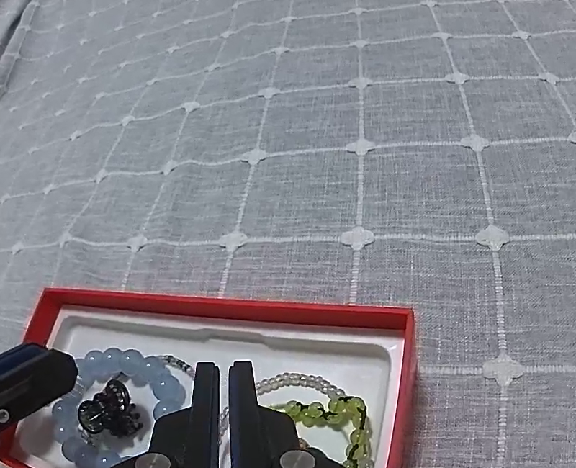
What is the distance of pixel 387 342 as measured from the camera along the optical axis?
152mm

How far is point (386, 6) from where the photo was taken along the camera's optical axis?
39.3cm

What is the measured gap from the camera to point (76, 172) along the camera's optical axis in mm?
368

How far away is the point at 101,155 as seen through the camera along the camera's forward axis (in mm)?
370

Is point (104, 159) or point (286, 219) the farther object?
point (104, 159)

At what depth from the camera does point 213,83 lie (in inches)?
15.03

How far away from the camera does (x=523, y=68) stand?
0.942 ft

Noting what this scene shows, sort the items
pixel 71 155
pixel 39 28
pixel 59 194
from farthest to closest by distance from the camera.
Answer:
pixel 39 28 → pixel 71 155 → pixel 59 194

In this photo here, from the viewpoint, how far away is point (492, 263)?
8.12 inches

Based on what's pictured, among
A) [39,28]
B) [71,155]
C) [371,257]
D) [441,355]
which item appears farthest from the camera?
[39,28]

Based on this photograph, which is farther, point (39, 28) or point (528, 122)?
point (39, 28)

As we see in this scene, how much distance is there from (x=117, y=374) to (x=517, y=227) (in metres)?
0.212

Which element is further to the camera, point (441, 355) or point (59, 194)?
point (59, 194)

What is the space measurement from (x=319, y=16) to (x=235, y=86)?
13.2 centimetres

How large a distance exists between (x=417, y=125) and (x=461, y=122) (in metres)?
0.030

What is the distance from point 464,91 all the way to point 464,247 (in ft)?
0.436

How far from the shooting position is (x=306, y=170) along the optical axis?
10.96 inches

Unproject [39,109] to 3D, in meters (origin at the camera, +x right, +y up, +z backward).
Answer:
(-0.324, 0.173, -0.508)

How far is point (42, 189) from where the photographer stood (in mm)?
373

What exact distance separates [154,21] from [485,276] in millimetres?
552

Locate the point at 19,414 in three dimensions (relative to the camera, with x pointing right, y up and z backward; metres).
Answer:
(-0.098, -0.066, -0.132)

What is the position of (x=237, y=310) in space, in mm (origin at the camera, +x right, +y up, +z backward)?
(-20, -30, -170)

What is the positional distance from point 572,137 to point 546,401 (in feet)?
0.545
